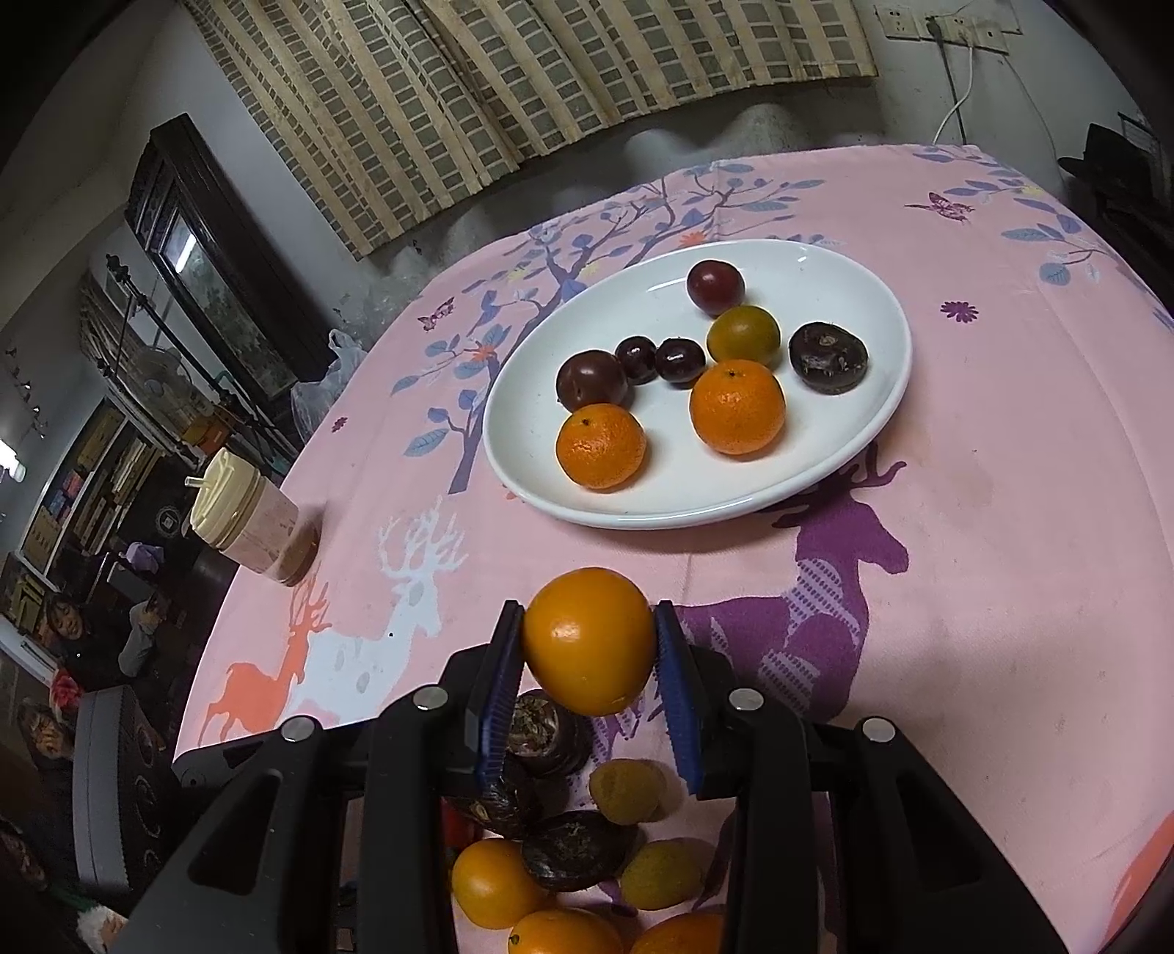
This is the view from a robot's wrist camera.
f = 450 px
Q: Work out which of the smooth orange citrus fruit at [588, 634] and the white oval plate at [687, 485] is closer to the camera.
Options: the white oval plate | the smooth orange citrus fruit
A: the smooth orange citrus fruit
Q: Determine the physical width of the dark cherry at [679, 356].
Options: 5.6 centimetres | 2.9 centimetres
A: 2.9 centimetres
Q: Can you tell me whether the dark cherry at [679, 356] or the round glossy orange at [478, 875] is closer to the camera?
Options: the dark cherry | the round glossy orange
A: the round glossy orange
